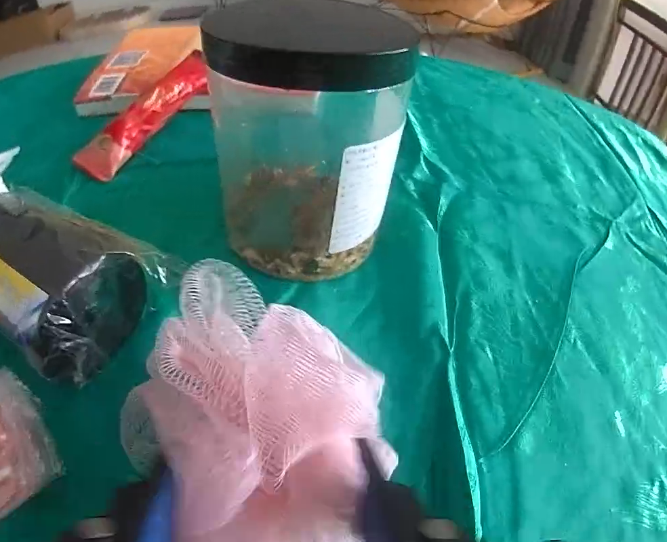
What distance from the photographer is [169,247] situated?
0.695 feet

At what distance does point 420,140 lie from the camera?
30.2 centimetres

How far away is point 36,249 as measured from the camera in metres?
0.137

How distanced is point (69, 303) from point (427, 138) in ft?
0.884

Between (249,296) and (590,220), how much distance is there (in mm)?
274

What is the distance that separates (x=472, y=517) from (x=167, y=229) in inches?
8.12

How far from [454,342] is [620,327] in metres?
0.126

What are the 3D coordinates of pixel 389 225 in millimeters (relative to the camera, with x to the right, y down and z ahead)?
(32, -26, 237)

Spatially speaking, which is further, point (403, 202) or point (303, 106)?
point (403, 202)

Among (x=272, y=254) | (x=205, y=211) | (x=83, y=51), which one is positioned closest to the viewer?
(x=272, y=254)

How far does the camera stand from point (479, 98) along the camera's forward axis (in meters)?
0.378

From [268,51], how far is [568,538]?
223 mm

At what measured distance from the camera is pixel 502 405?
174mm

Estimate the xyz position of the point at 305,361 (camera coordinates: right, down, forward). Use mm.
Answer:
(-7, 24, 111)

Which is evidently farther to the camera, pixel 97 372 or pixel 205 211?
pixel 205 211

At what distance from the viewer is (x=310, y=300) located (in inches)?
7.82

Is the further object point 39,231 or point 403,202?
point 403,202

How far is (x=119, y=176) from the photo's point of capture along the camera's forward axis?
248 millimetres

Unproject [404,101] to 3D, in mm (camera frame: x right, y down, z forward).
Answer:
(29, -66, 153)

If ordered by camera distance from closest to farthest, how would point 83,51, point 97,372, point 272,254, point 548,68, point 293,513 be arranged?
point 293,513 < point 97,372 < point 272,254 < point 83,51 < point 548,68

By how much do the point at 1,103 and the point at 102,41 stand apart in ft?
6.903

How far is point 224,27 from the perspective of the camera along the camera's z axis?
13.2cm

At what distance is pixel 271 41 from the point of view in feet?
0.407
